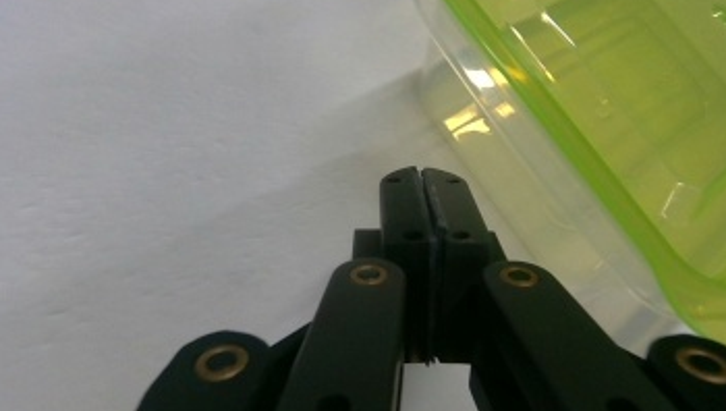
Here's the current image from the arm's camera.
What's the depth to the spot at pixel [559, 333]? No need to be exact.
6 centimeters

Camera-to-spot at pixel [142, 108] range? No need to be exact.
12 centimeters

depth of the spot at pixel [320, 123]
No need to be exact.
13 centimeters

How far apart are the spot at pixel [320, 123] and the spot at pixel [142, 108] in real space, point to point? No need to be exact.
5 centimeters

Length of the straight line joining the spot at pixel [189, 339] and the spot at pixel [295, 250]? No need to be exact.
3 centimeters

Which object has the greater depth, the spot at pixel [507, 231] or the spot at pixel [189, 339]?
The spot at pixel [507, 231]

